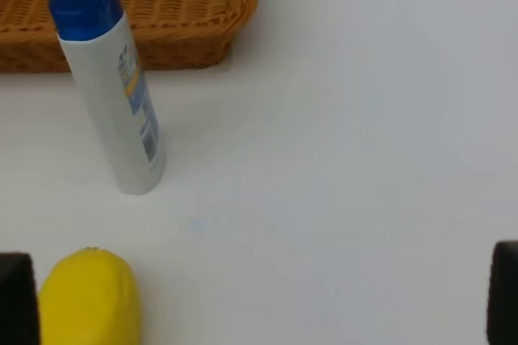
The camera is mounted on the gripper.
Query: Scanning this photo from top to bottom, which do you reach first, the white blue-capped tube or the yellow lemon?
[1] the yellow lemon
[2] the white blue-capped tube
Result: 2
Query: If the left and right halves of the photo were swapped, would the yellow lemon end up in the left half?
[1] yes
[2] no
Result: 2
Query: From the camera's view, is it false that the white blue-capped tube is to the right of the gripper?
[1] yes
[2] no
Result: 1
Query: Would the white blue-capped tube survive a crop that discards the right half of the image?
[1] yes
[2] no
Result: 1
